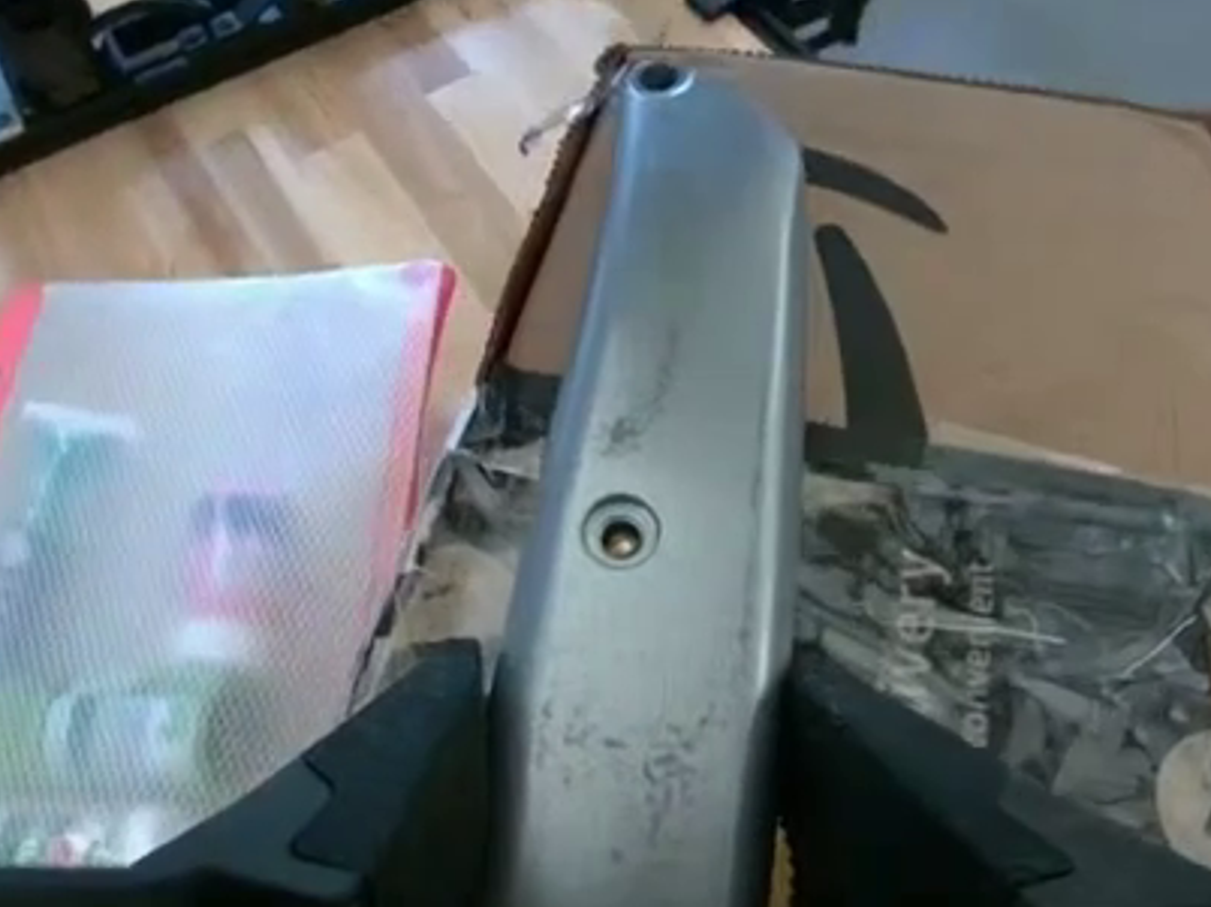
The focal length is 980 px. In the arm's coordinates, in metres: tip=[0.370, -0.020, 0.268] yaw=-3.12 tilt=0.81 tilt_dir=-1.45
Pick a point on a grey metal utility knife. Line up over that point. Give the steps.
Grey metal utility knife: at (643, 549)
Spot straight below the gripper: (613, 697)
Gap right in the picture: about 0.004 m
Gap up in the picture: about 0.011 m
Picture right, in the arm's axes = (cos(yaw), sin(yaw)) = (cos(-3.12), sin(-3.12)) = (-1.000, -0.022)
Picture up, in the arm's axes = (-sin(yaw), cos(yaw)) = (0.022, -1.000)
Move = gap right * picture right + gap up * picture up = 0.004 * (-1.000, -0.022) + 0.011 * (0.022, -1.000) = (-0.004, -0.011) m
Goal = tip + move = (0.370, -0.020) + (-0.004, -0.011) = (0.366, -0.031) m
Length of the move = sqrt((-0.004)^2 + (-0.011)^2) = 0.012 m
Already lined up (within 0.02 m)? 0.012 < 0.02, so yes
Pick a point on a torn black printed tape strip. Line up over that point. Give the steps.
Torn black printed tape strip: at (998, 628)
Spot straight below the gripper: (613, 697)
Gap right in the picture: about 0.049 m
Gap up in the picture: about 0.012 m
Picture right, in the arm's axes = (cos(yaw), sin(yaw)) = (cos(-3.12), sin(-3.12)) = (-1.000, -0.022)
Picture up, in the arm's axes = (-sin(yaw), cos(yaw)) = (0.022, -1.000)
Move = gap right * picture right + gap up * picture up = 0.049 * (-1.000, -0.022) + 0.012 * (0.022, -1.000) = (-0.049, -0.013) m
Goal = tip + move = (0.370, -0.020) + (-0.049, -0.013) = (0.321, -0.033) m
Length of the move = sqrt((-0.049)^2 + (-0.013)^2) = 0.051 m
Already lined up (within 0.02 m)? 0.051 >= 0.02, so no
